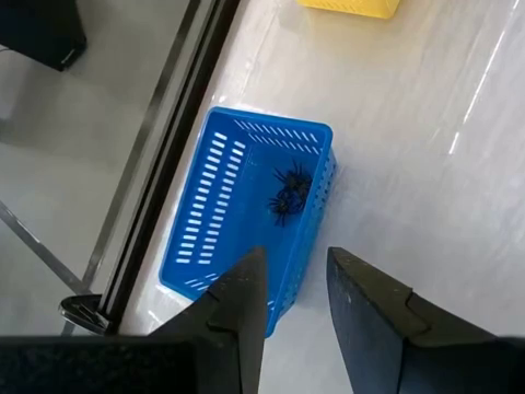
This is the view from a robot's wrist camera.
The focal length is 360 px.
gripper advance to level with the black spider seen at [282, 206]: 18.8 cm.
Euclidean distance to the blue basket seen at [240, 208] from fingertips: 22.1 cm.
